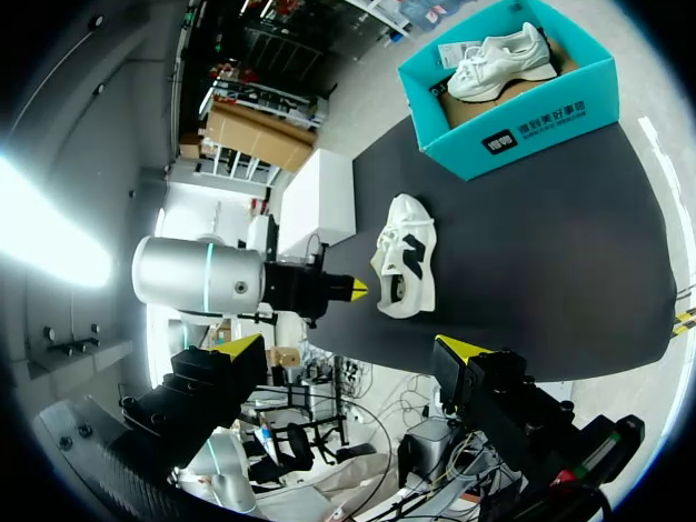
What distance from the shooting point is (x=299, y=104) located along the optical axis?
3034mm

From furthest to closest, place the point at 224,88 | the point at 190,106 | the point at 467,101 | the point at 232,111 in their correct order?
the point at 190,106 > the point at 232,111 > the point at 224,88 > the point at 467,101

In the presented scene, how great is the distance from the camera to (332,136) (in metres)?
2.79

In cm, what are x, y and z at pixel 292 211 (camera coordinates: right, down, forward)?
(-21.5, -19.3, 88.8)

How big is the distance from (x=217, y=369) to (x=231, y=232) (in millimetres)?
5046

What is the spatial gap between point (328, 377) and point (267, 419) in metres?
1.09

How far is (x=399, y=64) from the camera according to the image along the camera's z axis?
174.7 centimetres

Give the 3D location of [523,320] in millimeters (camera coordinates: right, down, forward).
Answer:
(303, 105, 316)

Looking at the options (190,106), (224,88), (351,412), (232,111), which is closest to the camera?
(351,412)

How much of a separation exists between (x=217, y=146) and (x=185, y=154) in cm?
99.6

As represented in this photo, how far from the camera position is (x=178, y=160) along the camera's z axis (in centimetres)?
388.7

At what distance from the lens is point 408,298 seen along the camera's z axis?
0.46m

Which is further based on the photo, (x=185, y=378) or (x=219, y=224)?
(x=219, y=224)

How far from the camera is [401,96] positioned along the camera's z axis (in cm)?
171.5

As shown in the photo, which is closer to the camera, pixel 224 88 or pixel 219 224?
pixel 224 88

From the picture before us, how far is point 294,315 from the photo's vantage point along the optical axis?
318.9cm

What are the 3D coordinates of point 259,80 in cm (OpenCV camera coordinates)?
(-132.7, -267.0, 254.5)

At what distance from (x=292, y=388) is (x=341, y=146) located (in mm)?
2635

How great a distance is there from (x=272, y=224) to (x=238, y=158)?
3.16m

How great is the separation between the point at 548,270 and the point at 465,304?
0.603 ft

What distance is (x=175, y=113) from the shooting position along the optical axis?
2.77 metres

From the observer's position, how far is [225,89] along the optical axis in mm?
2314

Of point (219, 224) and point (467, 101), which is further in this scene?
point (219, 224)
